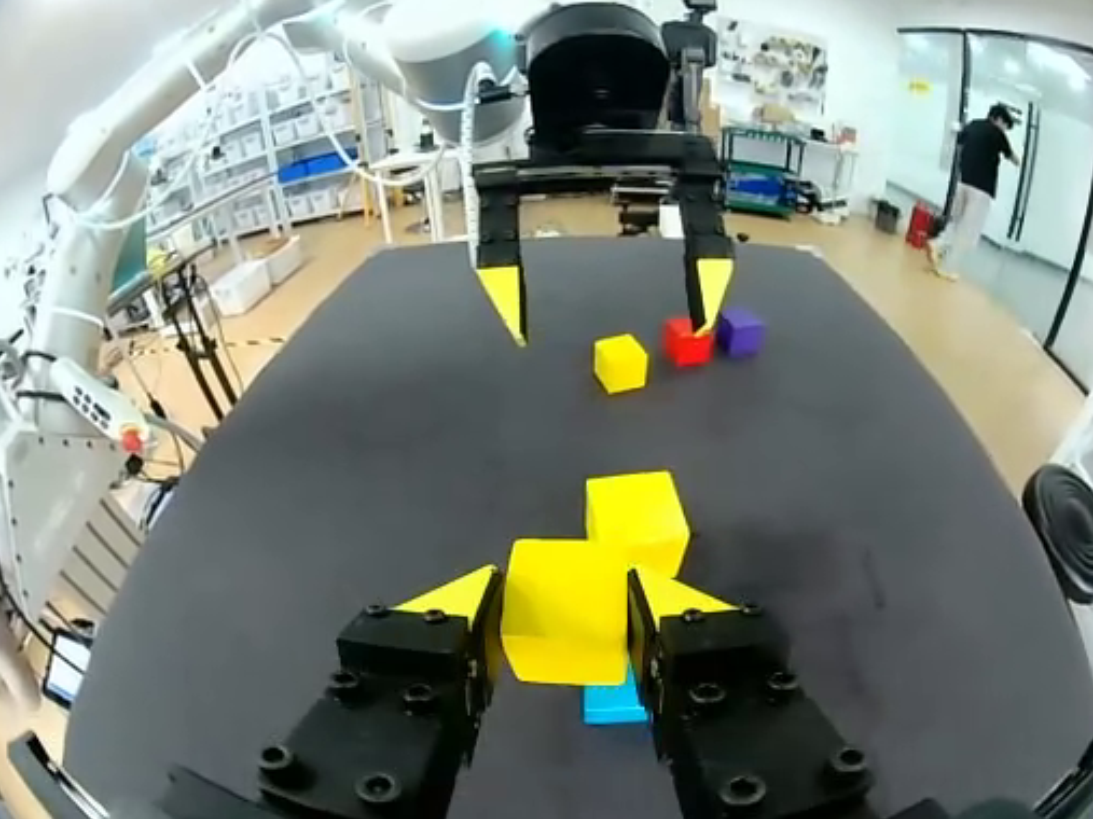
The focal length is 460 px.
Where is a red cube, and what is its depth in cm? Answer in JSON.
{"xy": [688, 348], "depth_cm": 36.5}
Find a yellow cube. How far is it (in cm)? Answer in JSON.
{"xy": [637, 518], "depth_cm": 14.8}
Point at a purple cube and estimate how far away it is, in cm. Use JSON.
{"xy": [736, 330], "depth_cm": 37.0}
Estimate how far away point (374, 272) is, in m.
0.551
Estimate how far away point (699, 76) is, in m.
1.856
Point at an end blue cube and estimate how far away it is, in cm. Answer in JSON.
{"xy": [606, 703], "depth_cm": 14.9}
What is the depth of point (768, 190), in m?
3.557
